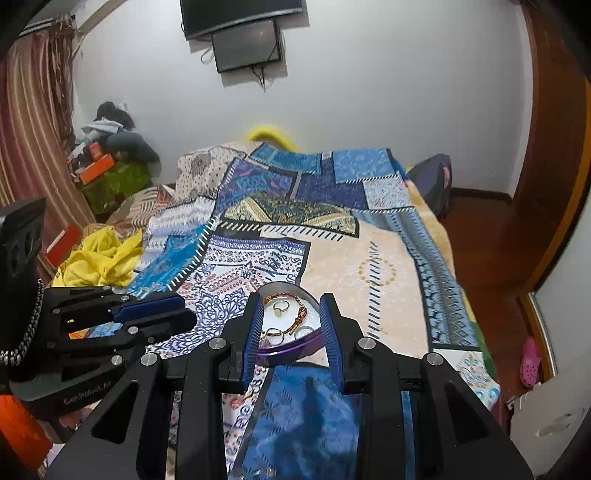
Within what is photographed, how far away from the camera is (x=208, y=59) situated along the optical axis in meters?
1.029

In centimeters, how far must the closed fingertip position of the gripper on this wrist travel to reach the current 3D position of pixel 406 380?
7.9

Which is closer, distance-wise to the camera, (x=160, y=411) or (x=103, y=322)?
(x=160, y=411)

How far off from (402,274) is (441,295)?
0.216 ft

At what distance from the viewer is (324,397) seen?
0.581 ft

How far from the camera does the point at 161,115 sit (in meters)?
1.297

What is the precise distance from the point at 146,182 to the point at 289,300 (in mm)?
1846

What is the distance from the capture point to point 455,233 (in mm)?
1154

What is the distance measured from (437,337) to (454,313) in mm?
55

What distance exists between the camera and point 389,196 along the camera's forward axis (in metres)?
0.573

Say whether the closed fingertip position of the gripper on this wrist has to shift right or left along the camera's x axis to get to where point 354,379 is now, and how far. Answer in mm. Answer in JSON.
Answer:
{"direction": "right", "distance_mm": 22}

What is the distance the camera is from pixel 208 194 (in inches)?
23.19

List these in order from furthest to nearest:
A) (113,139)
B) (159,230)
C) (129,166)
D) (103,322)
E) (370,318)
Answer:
1. (129,166)
2. (113,139)
3. (159,230)
4. (370,318)
5. (103,322)

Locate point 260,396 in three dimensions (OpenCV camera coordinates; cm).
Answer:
(-2.8, 15.2, 19.2)

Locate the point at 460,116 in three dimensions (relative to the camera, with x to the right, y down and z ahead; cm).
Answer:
(116.3, -86.4, 102.3)

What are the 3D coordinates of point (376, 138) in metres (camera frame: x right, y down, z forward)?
(0.573, -0.683, 1.281)

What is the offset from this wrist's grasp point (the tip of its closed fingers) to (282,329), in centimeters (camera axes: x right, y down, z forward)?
(-0.7, 5.5, 10.4)

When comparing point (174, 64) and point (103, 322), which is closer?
point (103, 322)

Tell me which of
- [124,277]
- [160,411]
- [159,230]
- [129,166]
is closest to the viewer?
[160,411]

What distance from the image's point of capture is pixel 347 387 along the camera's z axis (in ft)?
0.217

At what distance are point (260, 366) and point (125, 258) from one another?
1.722 ft

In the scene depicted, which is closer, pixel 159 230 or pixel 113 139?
pixel 159 230

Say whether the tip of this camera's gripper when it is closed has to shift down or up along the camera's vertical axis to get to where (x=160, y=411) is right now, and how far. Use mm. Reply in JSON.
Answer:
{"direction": "down", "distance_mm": 16}

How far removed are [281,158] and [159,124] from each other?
122.5cm

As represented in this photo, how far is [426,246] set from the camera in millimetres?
384

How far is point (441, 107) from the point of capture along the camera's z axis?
1.027 metres

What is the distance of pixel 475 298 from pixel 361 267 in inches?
39.44
